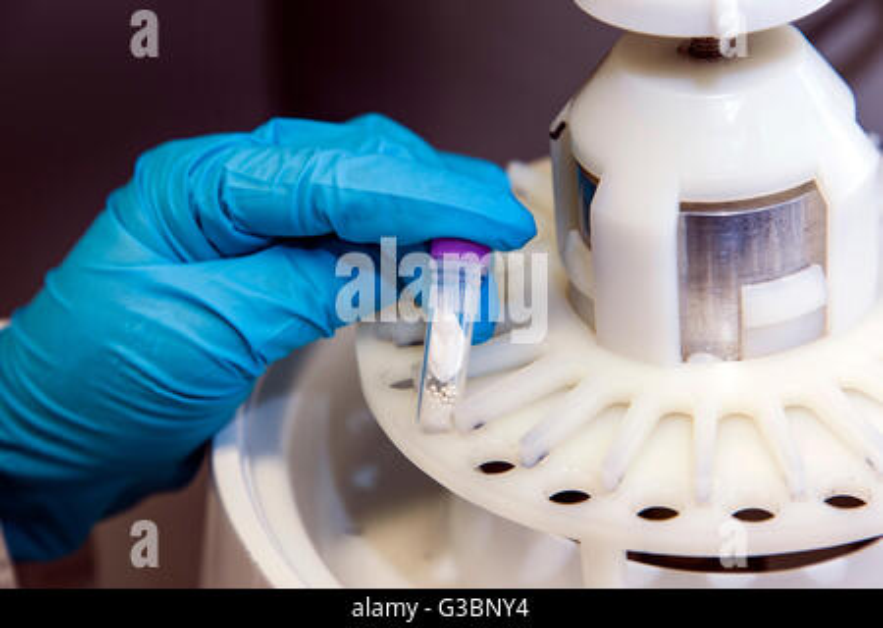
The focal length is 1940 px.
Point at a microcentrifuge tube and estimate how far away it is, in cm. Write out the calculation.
Position in the image: (450, 330)
Edge pixels: (434, 430), (462, 240)
Size in pixels = √((462 − 434)² + (430 − 240)²) = 192 px
Physical size ≈ 4.5 cm
Depth = focal length × physical size ÷ size in pixels = 1940 × 4.5 ÷ 192 = 45.5 cm
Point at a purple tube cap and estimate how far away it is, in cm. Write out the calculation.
Position in the image: (460, 250)
Edge pixels: (430, 246), (489, 256)
Size in pixels = √((489 − 430)² + (256 − 246)²) = 60 px
Physical size ≈ 1.5 cm
Depth = focal length × physical size ÷ size in pixels = 1940 × 1.5 ÷ 60 = 48.5 cm
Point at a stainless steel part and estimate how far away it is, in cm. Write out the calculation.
Position in the image: (727, 258)
Edge pixels: (571, 287), (825, 244)
Size in pixels = √((825 − 571)² + (287 − 244)²) = 258 px
Physical size ≈ 5.8 cm
Depth = focal length × physical size ÷ size in pixels = 1940 × 5.8 ÷ 258 = 43.6 cm
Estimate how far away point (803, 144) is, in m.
0.433
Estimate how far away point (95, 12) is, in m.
0.599
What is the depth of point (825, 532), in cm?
42.1
